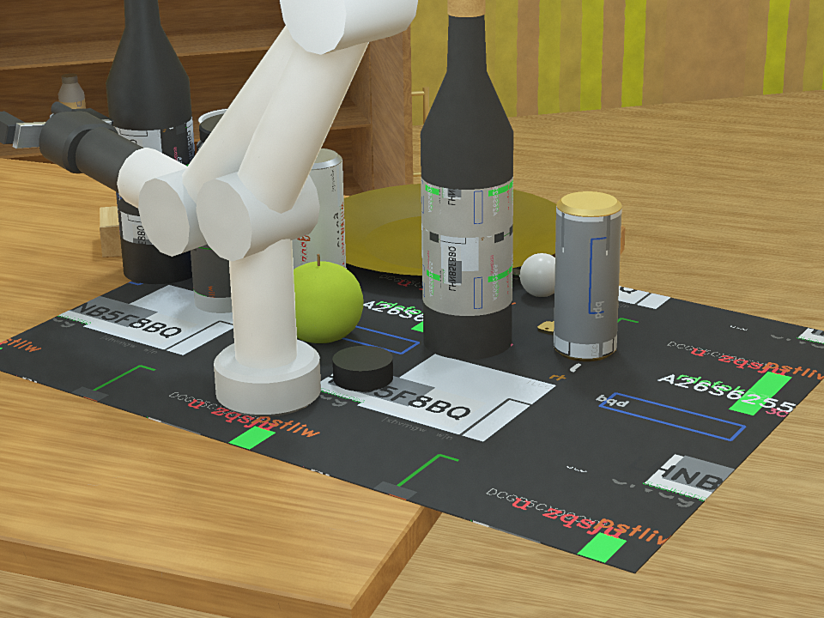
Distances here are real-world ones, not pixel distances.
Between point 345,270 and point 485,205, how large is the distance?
0.15m

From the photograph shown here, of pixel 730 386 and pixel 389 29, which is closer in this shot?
pixel 389 29

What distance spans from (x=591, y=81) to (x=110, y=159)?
3.19 metres

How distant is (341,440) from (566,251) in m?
0.25

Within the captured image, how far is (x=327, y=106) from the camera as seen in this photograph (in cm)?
112.4

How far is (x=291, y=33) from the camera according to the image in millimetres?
1084

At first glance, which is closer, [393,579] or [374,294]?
[393,579]

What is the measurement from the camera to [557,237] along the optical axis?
1.31 metres

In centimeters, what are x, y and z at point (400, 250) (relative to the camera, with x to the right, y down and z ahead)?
(-1.1, -5.8, 156.7)

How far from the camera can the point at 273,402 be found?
1.24 m

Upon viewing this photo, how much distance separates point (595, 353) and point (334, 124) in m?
1.87

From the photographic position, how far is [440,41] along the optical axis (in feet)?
13.87

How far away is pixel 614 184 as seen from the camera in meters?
3.82

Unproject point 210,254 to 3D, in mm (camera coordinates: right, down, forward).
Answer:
(-178, -48, 1418)

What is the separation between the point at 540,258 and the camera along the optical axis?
4.739ft

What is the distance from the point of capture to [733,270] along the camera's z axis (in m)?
3.30

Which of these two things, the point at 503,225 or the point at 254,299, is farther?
the point at 503,225

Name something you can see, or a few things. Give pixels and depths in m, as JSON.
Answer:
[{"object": "cap", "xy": [362, 368], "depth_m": 1.284}, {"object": "ball", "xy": [538, 275], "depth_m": 1.438}]
